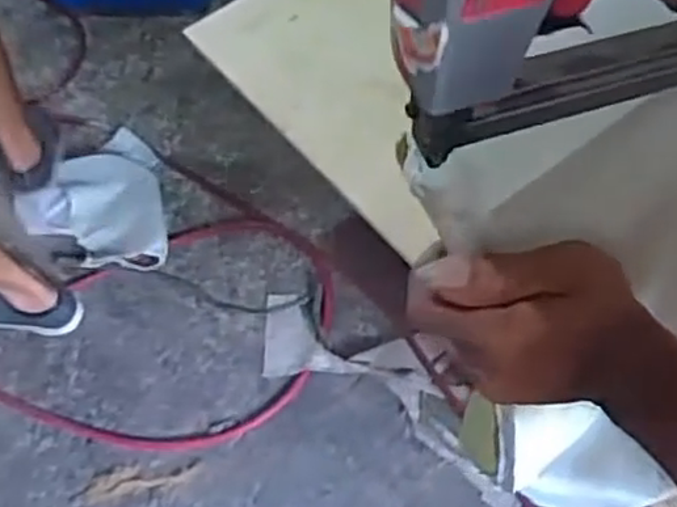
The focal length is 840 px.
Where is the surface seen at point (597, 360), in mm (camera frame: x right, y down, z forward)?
(126, 53, 396)

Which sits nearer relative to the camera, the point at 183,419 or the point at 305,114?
the point at 305,114

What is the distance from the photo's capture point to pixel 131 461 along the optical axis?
4.528 feet

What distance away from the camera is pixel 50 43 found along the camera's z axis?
197.9 cm

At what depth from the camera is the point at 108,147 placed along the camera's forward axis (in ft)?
5.782

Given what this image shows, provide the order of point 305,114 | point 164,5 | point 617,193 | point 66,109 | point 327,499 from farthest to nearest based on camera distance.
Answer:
1. point 164,5
2. point 66,109
3. point 327,499
4. point 305,114
5. point 617,193

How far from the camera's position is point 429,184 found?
15.48 inches

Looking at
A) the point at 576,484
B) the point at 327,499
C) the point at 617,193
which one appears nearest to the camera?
the point at 617,193

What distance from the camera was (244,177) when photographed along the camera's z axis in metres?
1.696

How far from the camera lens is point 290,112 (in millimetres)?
1043

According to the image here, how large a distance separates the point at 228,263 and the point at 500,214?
3.999 ft

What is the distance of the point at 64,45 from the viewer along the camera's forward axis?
1.974 m

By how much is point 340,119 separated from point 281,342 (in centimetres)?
54.8

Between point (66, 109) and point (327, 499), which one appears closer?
point (327, 499)

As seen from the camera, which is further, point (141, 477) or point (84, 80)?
point (84, 80)

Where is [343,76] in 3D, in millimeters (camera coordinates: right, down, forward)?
(8, -229, 1092)

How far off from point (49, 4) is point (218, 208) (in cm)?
77.5

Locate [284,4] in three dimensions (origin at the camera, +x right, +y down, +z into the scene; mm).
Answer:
(-71, -337, 1151)

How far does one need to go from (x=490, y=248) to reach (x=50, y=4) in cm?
190.0

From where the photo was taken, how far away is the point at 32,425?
145.5 centimetres

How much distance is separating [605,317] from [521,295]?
4.3cm

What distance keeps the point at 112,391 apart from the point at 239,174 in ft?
1.602

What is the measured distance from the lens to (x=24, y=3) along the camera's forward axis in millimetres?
2083
